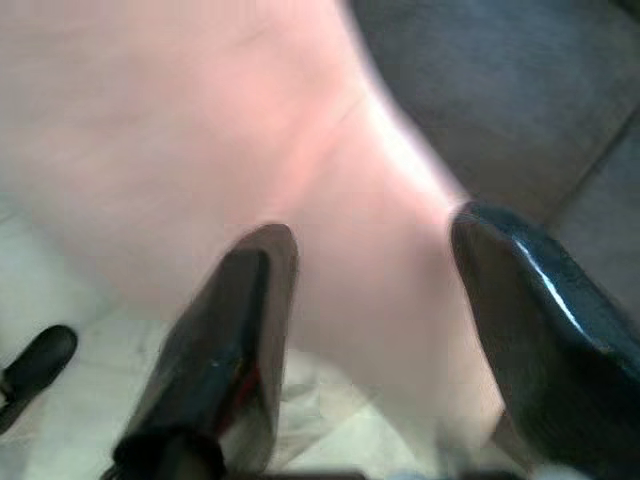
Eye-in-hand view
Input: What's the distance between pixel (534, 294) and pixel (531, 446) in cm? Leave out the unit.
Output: 2.7
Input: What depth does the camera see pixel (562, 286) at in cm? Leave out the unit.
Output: 6.1
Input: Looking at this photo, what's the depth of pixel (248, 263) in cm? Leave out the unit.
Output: 7.1
